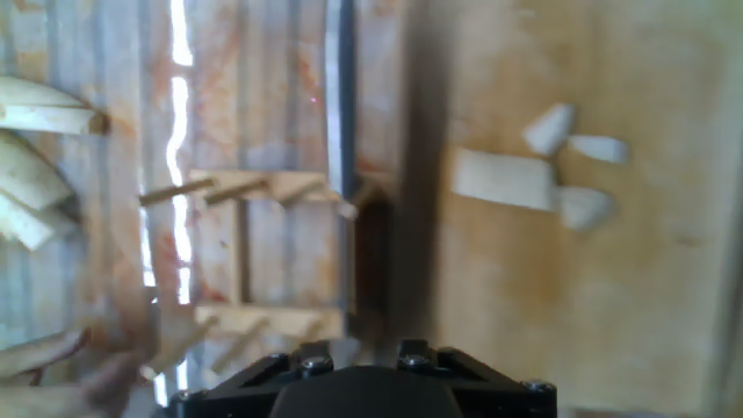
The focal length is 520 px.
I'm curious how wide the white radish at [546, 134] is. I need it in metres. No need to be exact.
0.02 metres
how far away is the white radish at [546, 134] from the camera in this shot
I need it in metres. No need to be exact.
0.35 metres
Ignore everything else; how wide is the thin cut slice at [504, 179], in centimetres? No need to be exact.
3 centimetres
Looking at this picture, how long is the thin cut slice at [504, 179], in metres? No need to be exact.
0.07 metres
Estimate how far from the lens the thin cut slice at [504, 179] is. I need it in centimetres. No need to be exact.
35 centimetres
